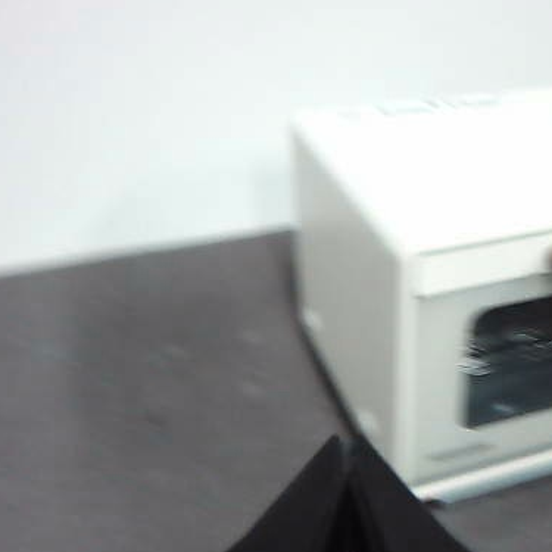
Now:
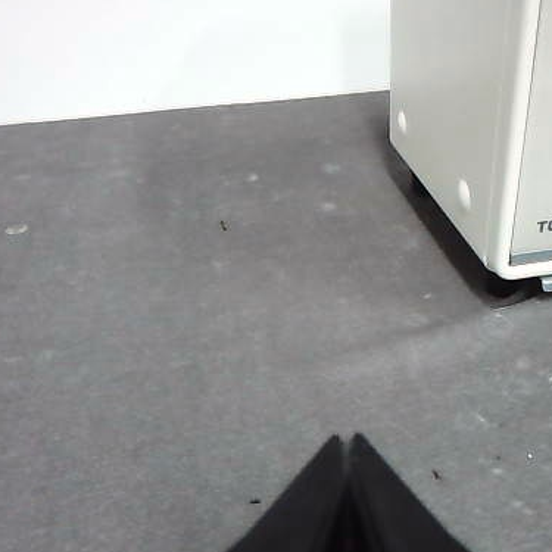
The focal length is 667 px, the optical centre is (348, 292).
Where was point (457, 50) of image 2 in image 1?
[353, 308]
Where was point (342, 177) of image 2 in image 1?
[262, 349]
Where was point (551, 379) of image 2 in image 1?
out of view
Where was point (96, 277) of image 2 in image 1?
[34, 498]
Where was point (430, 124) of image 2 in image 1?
[336, 341]
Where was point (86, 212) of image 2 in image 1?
[19, 410]
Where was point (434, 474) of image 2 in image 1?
out of view
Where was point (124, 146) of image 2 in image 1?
[52, 314]
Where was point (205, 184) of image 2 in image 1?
[134, 365]
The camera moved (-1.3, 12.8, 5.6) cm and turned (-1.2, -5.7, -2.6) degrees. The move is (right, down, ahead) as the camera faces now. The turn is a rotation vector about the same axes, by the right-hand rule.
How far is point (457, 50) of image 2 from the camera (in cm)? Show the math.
Same point in image 1: (353, 308)
Lens distortion: small
With the camera's turn undone = (353, 308) rotated by (1.2, 5.7, 2.6) degrees = (419, 296)
Parallax in y = 296 - 50 = 246 px
Pixels from centre = 296 - 292 = 4 px
Depth = (focal length * move down - pixels from centre * move ahead) / parallax = (667 * 12.8 - 4 * 5.6) / 246 = (8537.6 - 22.4) / 246 = 8515.2 / 246 = 34.6 cm
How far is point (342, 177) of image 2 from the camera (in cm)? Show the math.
Same point in image 1: (262, 349)
Lens distortion: small
With the camera's turn undone = (262, 349) rotated by (1.2, 5.7, 2.6) degrees = (327, 332)
Parallax in y = 332 - 177 = 155 px
Pixels from centre = 332 - 292 = 40 px
Depth = (focal length * move down - pixels from centre * move ahead) / parallax = (667 * 12.8 - 40 * 5.6) / 155 = (8537.6 - 224) / 155 = 8313.6 / 155 = 53.6 cm
